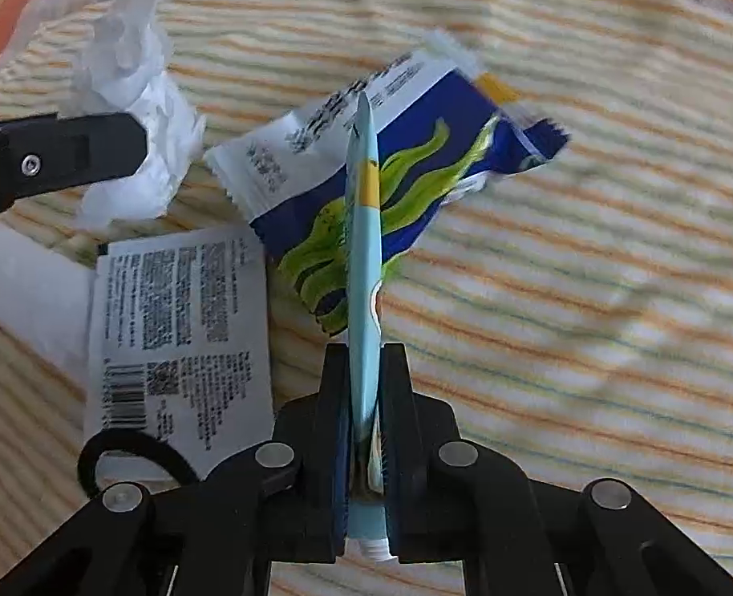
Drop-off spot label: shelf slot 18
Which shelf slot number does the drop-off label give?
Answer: Slot 18
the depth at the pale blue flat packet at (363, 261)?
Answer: 10.0 cm.
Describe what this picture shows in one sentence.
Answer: A black gripper holds a thin light blue packet edge-on above a striped cloth, where packets and crumpled white tissue-like material lie.
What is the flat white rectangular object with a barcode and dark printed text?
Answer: It is a white packet, showing a side covered in printed text.
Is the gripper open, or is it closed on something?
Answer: The gripper is closed on a thin, light blue item.
